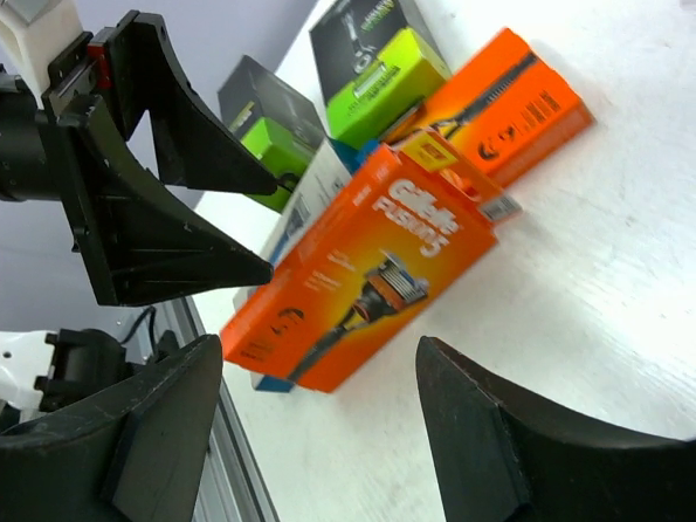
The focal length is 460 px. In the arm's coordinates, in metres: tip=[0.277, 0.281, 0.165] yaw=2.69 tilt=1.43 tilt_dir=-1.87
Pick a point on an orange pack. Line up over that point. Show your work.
Orange pack: pixel (507, 110)
Going straight down, the gripper lands at: (533, 413)
Error right in the image ≈ 0.035 m (measured parallel to the ground, though from here the point appears left of the landing spot)
Error up in the image ≈ 0.184 m
Image right, in the arm's axes = (cos(yaw), sin(yaw)) = (cos(2.69), sin(2.69)) = (-0.900, 0.436)
Image up, in the arm's axes = (-sin(yaw), cos(yaw)) = (-0.436, -0.900)
Move = error right · image right + error up · image up = 0.035 · (-0.900, 0.436) + 0.184 · (-0.436, -0.900) = (-0.112, -0.150) m
Target = tip + move = (0.277, 0.281) + (-0.112, -0.150) = (0.165, 0.131) m
Distance to move = √((-0.112)² + (-0.150)²) = 0.187 m
Lined up already (within 0.02 m)? 0.187 ≥ 0.02, so no
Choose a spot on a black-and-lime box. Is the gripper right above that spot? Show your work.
Black-and-lime box: pixel (380, 63)
Going straight down, the gripper lands at: (533, 413)
Error right in the image ≈ -0.040 m
Error up in the image ≈ 0.275 m
Image right, in the arm's axes = (cos(yaw), sin(yaw)) = (cos(2.69), sin(2.69)) = (-0.900, 0.436)
Image up, in the arm's axes = (-sin(yaw), cos(yaw)) = (-0.436, -0.900)
Move = error right · image right + error up · image up = -0.040 · (-0.900, 0.436) + 0.275 · (-0.436, -0.900) = (-0.084, -0.265) m
Target = tip + move = (0.277, 0.281) + (-0.084, -0.265) = (0.193, 0.016) m
Distance to move = √((-0.084)² + (-0.265)²) = 0.278 m
Lined up (within 0.02 m)? 0.278 ≥ 0.02, so no
